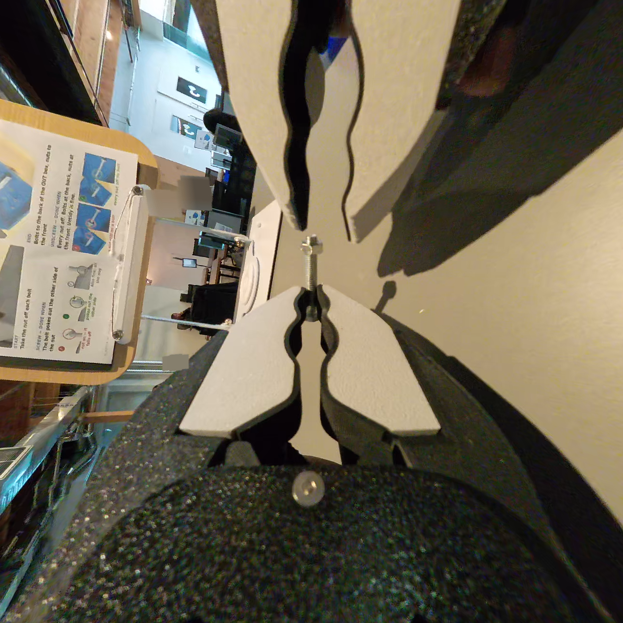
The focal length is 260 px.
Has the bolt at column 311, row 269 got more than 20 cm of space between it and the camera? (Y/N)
N
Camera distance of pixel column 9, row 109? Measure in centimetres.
31 cm
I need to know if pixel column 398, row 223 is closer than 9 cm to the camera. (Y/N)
N
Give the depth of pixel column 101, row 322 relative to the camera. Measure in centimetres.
35 cm
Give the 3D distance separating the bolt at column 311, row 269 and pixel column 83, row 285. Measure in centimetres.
37 cm
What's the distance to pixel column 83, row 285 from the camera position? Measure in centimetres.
34 cm
